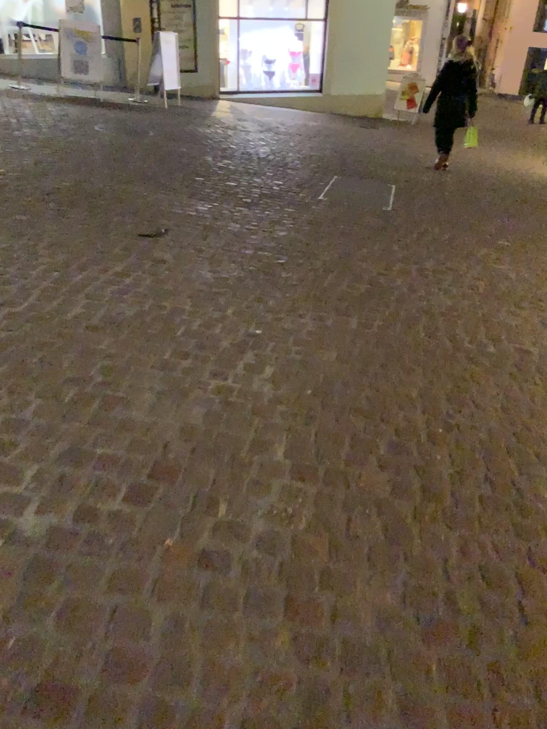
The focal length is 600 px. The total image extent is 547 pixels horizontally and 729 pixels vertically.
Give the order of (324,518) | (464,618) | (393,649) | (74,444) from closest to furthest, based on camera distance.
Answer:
(393,649) < (464,618) < (324,518) < (74,444)

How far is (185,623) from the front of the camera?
4.48 ft

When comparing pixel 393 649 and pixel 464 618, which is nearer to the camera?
pixel 393 649

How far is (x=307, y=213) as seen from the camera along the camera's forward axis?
471 centimetres

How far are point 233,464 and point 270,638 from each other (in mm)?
625

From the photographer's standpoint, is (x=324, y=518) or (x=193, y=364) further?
(x=193, y=364)

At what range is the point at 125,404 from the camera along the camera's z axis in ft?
6.95

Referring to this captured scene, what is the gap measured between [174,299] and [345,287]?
988 millimetres

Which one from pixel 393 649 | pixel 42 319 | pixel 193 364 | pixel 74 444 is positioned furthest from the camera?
pixel 42 319

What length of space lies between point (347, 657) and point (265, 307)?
1.92m

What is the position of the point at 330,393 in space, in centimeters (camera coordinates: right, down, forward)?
(23, 14, 234)

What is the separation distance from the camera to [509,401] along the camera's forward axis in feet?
8.00

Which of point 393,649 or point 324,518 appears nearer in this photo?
point 393,649

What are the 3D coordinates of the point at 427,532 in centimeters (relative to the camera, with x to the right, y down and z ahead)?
(44, 50, 171)

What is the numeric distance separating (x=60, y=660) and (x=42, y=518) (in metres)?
0.44

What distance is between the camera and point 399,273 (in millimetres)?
3732

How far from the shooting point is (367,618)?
1429 millimetres

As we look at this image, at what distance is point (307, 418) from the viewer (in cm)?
216

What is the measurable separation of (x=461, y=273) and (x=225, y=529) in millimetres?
2800

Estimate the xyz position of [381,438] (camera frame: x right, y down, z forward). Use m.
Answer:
(0.38, 0.29, 2.10)

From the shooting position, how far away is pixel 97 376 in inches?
89.1

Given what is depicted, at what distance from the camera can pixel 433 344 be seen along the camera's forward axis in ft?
9.33

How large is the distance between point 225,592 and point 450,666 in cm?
54
